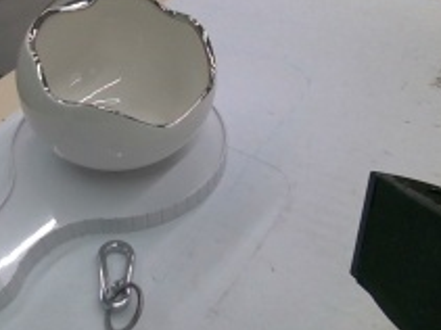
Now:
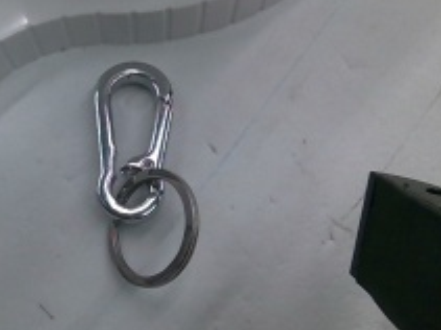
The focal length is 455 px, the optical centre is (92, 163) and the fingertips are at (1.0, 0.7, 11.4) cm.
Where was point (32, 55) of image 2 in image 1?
[68, 237]
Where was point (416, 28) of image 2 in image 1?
[244, 225]
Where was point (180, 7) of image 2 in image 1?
[137, 216]
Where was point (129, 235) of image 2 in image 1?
[114, 317]
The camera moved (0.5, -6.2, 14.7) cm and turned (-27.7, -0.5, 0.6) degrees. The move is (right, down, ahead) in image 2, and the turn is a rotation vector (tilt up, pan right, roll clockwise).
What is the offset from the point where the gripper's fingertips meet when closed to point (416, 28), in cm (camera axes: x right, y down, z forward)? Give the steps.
Match in image 1: (244, 225)
Lens distortion: small
Corrected for the turn = (244, 225) rotated by (27.7, 0.5, -0.6) degrees = (256, -4)
Disparity in x = 256 - 416 = -160 px
Pixels from centre = 256 - 92 = 164 px
Depth = (focal length × move right - pixels from centre × move ahead) / disparity = (455 × 0.5 - 164 × 14.7) / (-160) = (227.5 - 2410.8) / (-160) = -2183.3 / (-160) = 13.6 cm
Right of the camera = (x - centre x) × depth / focal length = (416 - 92) × 13.6 / 455 = 9.7 cm
Down from the camera = (y - centre y) × depth / focal length = (28 - 163) × 13.6 / 455 = -4.0 cm
Offset = (right, down, depth) - fingertips = (9.7, -4.0, 13.6) - (1.0, 0.7, 11.4) = (8.7, -4.7, 2.2) cm
Would closing now pinch that exact spot? no
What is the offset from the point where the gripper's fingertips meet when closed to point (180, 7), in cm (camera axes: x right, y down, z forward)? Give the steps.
Match in image 1: (137, 216)
Lens distortion: small
Corrected for the turn = (137, 216) rotated by (27.7, 0.5, -0.6) degrees = (143, -13)
Disparity in x = 143 - 180 = -37 px
Pixels from centre = 143 - 92 = 51 px
Depth = (focal length × move right - pixels from centre × move ahead) / disparity = (455 × 0.5 - 51 × 14.7) / (-37) = (227.5 - 749.7) / (-37) = -522.2 / (-37) = 14.1 cm
Right of the camera = (x - centre x) × depth / focal length = (180 - 92) × 14.1 / 455 = 2.7 cm
Down from the camera = (y - centre y) × depth / focal length = (7 - 163) × 14.1 / 455 = -4.8 cm
Offset = (right, down, depth) - fingertips = (2.7, -4.8, 14.1) - (1.0, 0.7, 11.4) = (1.7, -5.5, 2.7) cm
Would closing now pinch that exact spot? no
